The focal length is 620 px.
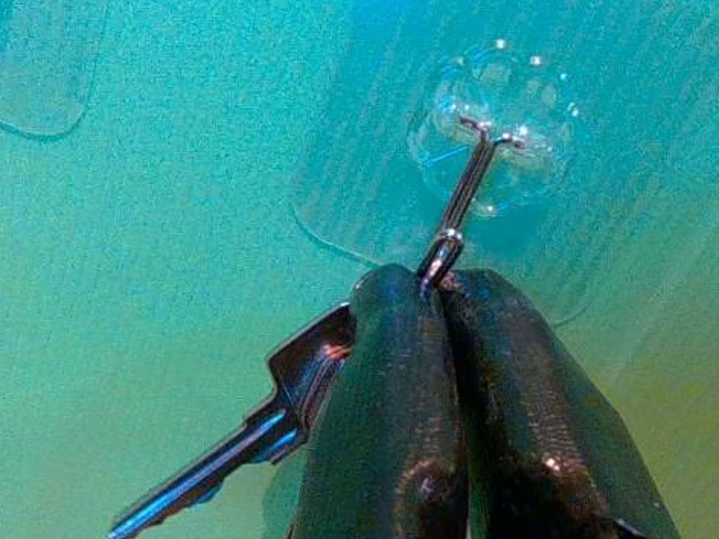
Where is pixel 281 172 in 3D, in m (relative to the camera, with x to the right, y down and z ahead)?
(-0.014, -0.018, 0.112)

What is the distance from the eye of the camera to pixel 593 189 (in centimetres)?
10.2

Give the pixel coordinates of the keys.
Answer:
(247, 442)

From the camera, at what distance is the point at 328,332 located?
10.5 centimetres

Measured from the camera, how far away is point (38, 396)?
0.141 m

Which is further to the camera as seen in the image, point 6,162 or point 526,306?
point 6,162

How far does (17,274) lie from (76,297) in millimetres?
13

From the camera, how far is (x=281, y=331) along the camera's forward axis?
0.124 m

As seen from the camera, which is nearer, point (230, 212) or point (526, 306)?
point (526, 306)

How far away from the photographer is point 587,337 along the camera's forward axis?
0.112 m

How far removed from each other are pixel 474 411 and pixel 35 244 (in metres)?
0.099

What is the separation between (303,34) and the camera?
102 millimetres

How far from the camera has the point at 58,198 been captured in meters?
0.122

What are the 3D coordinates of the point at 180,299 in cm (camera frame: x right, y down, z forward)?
(-3.6, 0.6, 12.6)

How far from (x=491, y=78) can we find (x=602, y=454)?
0.062 metres

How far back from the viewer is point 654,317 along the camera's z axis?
0.358 feet

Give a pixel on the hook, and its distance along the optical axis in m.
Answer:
[462,195], 0.105 m
